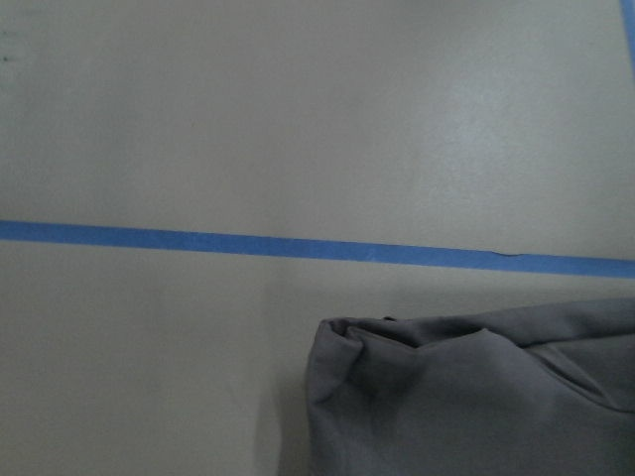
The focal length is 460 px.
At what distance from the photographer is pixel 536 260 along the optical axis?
0.244 meters

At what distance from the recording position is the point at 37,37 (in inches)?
10.30

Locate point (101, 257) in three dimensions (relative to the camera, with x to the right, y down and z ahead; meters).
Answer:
(-0.108, 0.008, 0.232)

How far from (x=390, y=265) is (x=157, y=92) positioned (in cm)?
16.0

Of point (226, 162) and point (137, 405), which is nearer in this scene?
point (137, 405)

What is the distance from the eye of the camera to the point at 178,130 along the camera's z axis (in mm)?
252

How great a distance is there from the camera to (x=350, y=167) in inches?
9.90

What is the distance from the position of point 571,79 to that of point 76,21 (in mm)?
292

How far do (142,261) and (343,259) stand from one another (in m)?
0.102

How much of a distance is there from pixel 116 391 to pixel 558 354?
0.215m

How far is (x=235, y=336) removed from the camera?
0.225 meters

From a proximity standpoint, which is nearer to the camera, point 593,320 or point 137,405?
point 137,405

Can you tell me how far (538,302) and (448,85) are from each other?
0.431 ft

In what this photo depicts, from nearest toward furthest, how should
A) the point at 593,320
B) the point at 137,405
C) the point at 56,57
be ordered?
the point at 137,405, the point at 593,320, the point at 56,57

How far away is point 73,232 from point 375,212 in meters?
0.155

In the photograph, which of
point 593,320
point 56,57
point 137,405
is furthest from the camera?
point 56,57

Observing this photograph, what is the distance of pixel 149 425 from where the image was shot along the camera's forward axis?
0.213 metres

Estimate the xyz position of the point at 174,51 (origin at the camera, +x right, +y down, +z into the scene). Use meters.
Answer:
(-0.082, -0.109, 0.264)

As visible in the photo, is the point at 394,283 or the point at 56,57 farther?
the point at 56,57

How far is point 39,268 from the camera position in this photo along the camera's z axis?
228 millimetres

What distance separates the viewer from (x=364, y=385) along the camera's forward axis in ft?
0.713

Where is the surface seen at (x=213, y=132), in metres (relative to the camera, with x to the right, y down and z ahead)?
(-0.057, -0.059, 0.252)

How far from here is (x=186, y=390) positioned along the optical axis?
0.218 m
